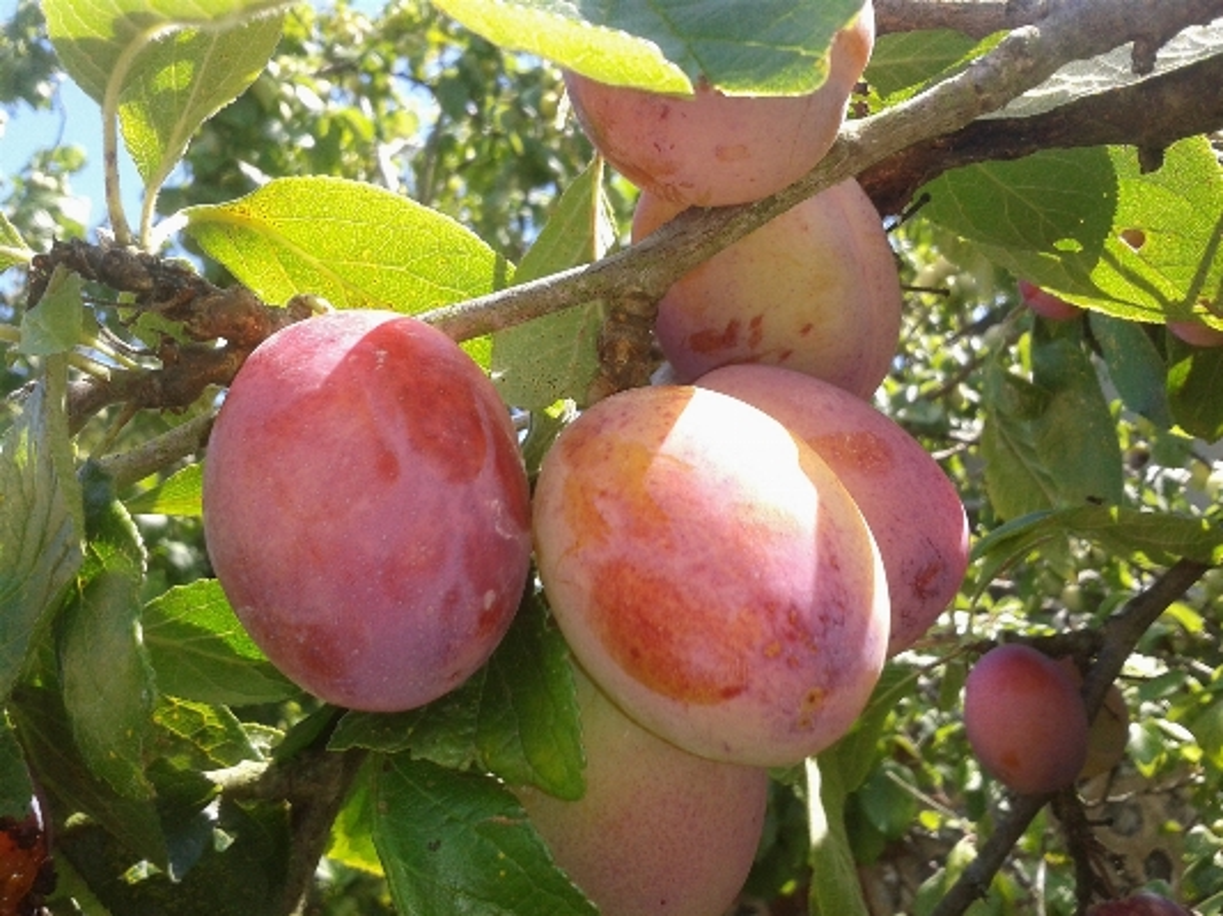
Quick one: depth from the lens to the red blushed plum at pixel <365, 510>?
Its depth is about 9.4 in.
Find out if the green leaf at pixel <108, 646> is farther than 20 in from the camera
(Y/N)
N
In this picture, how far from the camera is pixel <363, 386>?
Maybe 9.7 in.
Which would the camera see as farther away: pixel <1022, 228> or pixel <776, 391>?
Pixel <1022, 228> is the farther one.
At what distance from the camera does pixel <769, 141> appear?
Roughly 9.9 in.
